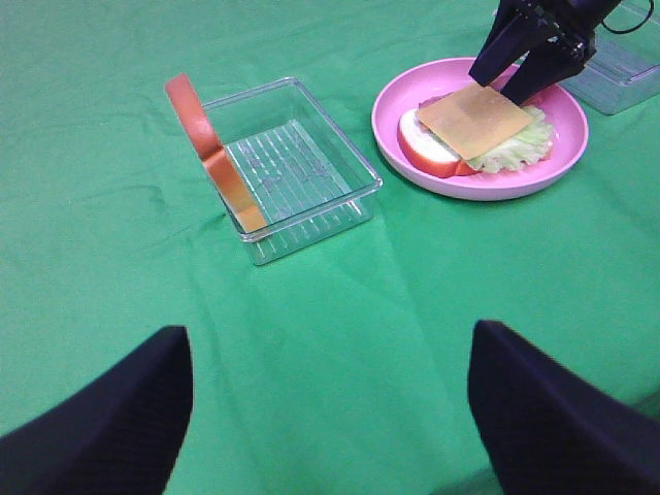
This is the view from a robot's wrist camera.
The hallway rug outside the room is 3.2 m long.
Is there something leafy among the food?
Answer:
Yes, there is a pale green, lettuce-like piece among the food.
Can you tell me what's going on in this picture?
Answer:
A black gripper reaches for a sandwich-like stack of food on a round dish, next to a wire rack holding a brown slice on a green surface.
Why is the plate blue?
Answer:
The plate is actually pink, not blue.
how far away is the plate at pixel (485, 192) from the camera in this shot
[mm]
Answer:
About 461 mm.
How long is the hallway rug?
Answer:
The hallway rug is 3.2 m long.
